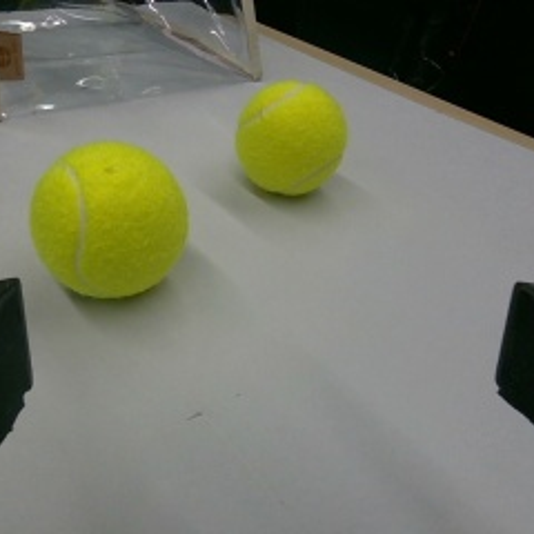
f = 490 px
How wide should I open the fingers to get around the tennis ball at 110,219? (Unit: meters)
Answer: around 0.061 m
